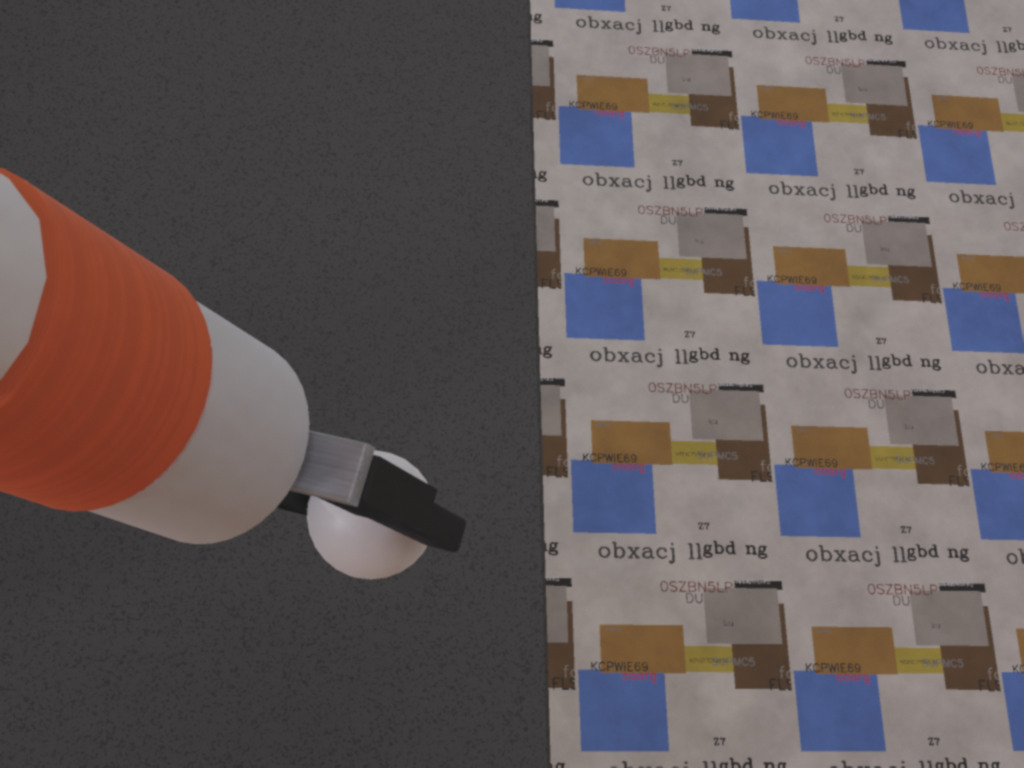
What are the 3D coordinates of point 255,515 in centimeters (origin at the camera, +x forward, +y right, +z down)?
(35.5, -6.6, 3.4)

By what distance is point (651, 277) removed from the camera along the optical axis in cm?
150.5

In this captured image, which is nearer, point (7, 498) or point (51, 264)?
point (51, 264)

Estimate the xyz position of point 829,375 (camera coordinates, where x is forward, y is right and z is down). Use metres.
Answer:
(1.484, 0.341, -0.009)

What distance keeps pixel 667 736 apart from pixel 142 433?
1.093 metres

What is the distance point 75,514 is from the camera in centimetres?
62.5

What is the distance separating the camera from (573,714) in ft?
4.308

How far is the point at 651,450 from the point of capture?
1427mm

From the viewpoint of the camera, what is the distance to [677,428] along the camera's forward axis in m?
1.440

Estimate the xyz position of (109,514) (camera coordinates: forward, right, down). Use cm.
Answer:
(32.9, -9.6, 3.1)

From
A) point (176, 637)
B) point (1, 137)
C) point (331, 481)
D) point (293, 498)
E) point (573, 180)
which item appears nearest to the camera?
point (331, 481)

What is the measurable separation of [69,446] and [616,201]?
1.289 metres

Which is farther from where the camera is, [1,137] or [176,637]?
[1,137]

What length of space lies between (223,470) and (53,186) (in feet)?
1.334

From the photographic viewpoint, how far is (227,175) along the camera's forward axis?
27.57 inches

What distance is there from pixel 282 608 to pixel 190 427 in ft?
1.062

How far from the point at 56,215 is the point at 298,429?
0.101 meters

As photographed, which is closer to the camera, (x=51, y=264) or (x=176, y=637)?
(x=51, y=264)

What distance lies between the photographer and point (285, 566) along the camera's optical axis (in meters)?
0.627

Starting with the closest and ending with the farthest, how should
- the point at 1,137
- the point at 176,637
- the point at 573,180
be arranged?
1. the point at 176,637
2. the point at 1,137
3. the point at 573,180

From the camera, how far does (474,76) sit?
0.741 metres

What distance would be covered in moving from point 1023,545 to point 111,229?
3.530 feet

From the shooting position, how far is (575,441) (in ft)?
4.661
